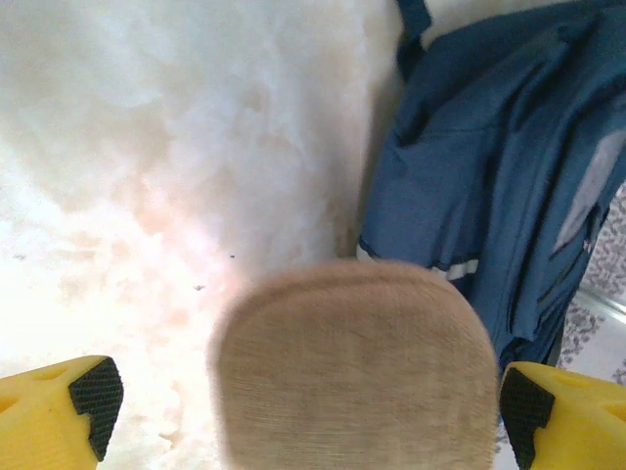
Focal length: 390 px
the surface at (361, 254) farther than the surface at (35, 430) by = 220 millimeters.
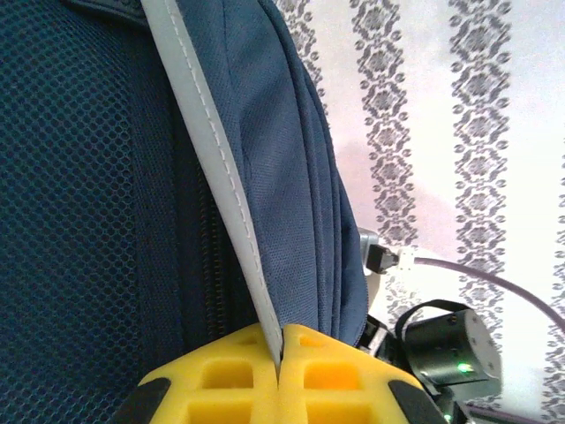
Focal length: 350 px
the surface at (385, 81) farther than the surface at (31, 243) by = 467 millimeters.
